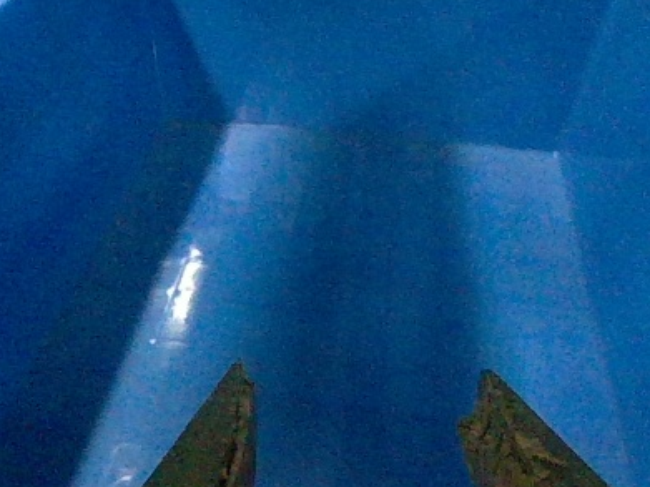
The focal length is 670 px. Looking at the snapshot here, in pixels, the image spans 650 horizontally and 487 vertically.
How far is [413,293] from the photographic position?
16.20 inches

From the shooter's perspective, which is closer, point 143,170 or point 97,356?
point 97,356

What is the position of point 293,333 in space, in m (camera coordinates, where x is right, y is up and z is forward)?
(-0.018, -0.052, 0.385)

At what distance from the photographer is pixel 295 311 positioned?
397 millimetres

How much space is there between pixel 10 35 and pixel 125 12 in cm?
13.4

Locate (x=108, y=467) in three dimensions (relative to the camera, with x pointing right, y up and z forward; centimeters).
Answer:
(-10.4, -10.9, 31.8)

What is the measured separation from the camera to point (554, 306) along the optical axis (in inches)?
15.93

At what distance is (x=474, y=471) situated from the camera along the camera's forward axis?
0.314 ft

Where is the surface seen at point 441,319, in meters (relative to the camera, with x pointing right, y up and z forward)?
(0.068, -0.046, 0.396)

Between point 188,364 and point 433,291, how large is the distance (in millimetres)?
153

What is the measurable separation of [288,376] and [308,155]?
7.89 inches

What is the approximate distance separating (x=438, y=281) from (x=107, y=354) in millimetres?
202

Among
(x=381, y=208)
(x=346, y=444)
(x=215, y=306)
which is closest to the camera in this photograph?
(x=346, y=444)

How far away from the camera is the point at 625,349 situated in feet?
1.15

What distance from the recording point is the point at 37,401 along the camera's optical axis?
0.34 metres

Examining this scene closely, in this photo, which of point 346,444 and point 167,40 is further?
point 167,40

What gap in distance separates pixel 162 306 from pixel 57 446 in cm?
10.1

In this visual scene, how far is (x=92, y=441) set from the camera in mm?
328

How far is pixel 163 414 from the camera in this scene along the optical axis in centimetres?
34.1

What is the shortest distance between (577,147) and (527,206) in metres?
0.05

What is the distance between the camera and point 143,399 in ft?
1.14

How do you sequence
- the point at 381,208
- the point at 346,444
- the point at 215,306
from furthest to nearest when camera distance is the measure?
the point at 381,208
the point at 215,306
the point at 346,444

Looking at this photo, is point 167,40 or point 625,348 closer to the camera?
point 625,348
